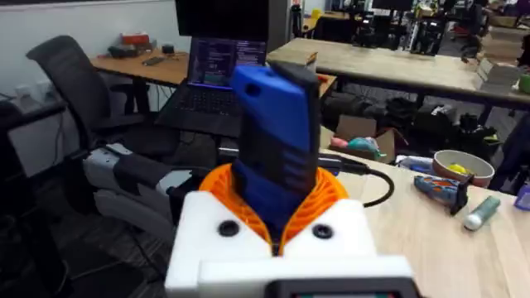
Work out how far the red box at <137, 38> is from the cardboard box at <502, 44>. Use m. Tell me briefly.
Straight line: 2.549 meters.
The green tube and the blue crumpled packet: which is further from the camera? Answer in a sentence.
The blue crumpled packet is further.
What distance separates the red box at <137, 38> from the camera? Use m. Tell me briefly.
About 2.179 meters.
